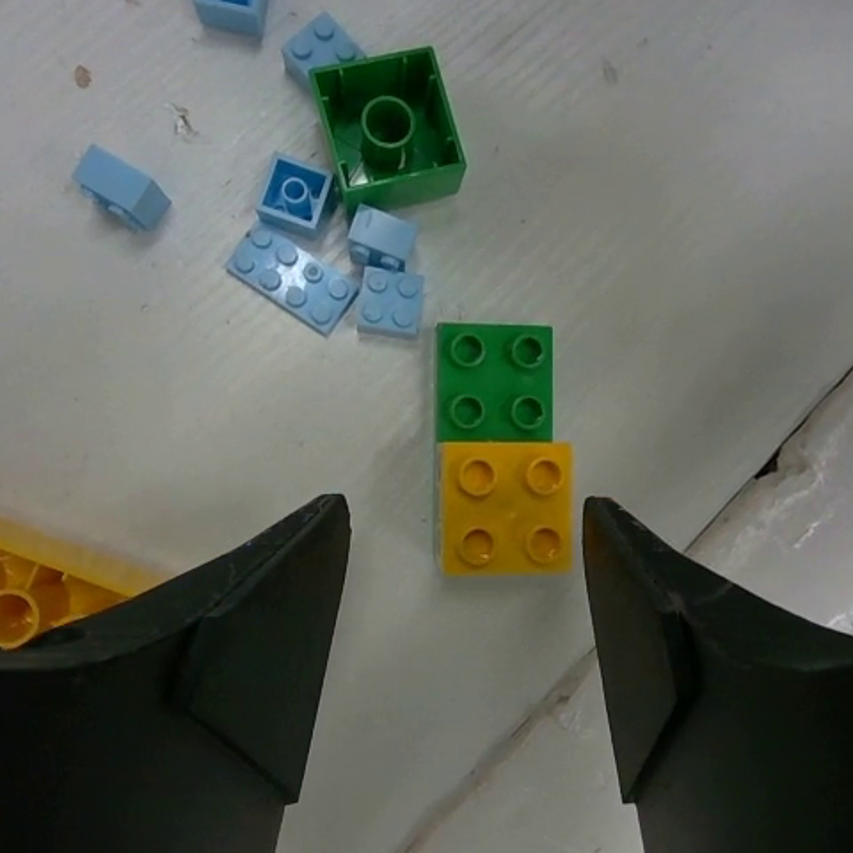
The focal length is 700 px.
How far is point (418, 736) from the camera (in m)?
0.188
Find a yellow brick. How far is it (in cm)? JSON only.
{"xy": [503, 489], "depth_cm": 16.5}
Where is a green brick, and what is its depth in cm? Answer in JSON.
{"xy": [494, 368], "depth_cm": 18.4}
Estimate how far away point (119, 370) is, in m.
0.178
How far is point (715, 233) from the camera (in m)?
0.206
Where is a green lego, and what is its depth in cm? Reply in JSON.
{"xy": [384, 107], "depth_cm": 17.1}
